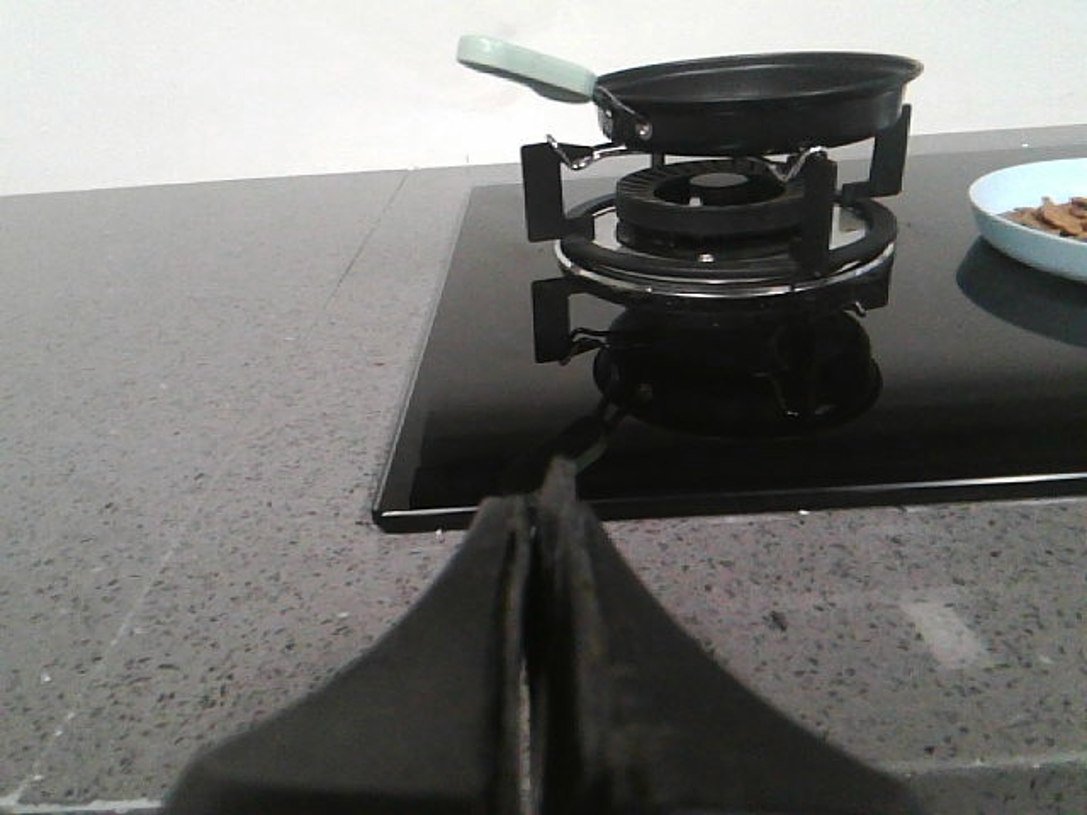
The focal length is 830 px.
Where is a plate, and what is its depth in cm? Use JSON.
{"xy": [1021, 185], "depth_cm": 45.8}
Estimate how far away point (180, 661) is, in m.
0.206
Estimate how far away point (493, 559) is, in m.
0.099
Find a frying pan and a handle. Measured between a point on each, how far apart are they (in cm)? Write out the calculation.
Frying pan: at (685, 123), depth ≈ 35.4 cm
Handle: at (561, 80), depth ≈ 35.8 cm
Gap in the image plane ≈ 5.6 cm
Depth gap = 35.8 - 35.4 = 0.4 cm
Total distance = √(gap in the image plane² + depth gap²) = √(5.6² + 0.4²) = 5.6 cm
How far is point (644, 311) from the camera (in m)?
0.378
